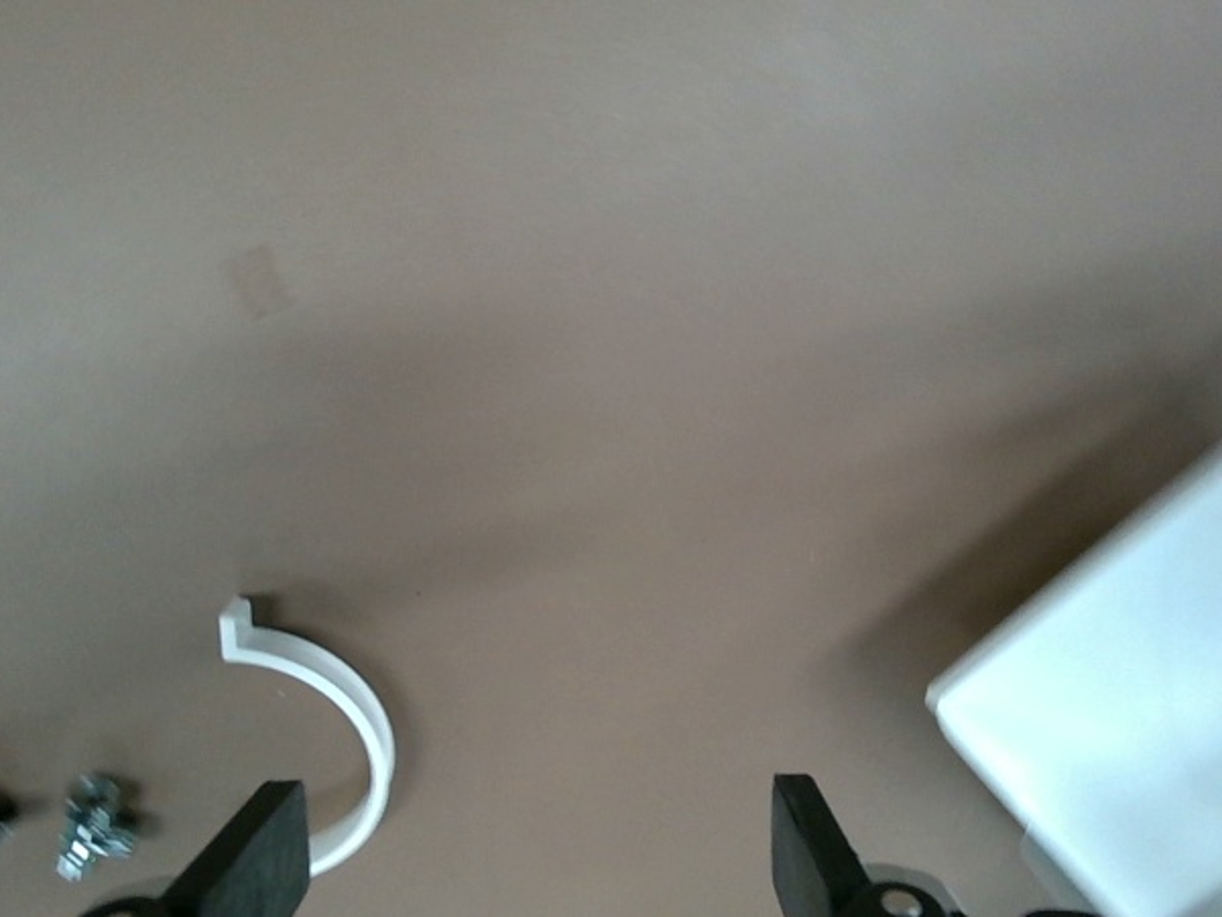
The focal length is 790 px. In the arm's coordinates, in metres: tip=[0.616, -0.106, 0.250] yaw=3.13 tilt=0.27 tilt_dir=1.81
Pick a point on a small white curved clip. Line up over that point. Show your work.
Small white curved clip: at (379, 745)
Going straight down, the gripper lands at: (538, 445)
Gap right in the picture: about -0.095 m
Gap up in the picture: about -0.162 m
Picture right, in the arm's axes = (cos(yaw), sin(yaw)) = (cos(3.13), sin(3.13)) = (-1.000, 0.012)
Picture up, in the arm's axes = (-sin(yaw), cos(yaw)) = (-0.012, -1.000)
Move = gap right * picture right + gap up * picture up = -0.095 * (-1.000, 0.012) + (-0.162) * (-0.012, -1.000) = (0.097, 0.161) m
Goal = tip + move = (0.616, -0.106) + (0.097, 0.161) = (0.713, 0.055) m
Length of the move = sqrt(0.097^2 + 0.161^2) = 0.188 m
Lined up before the move (within 0.02 m)? 0.188 >= 0.02, so no
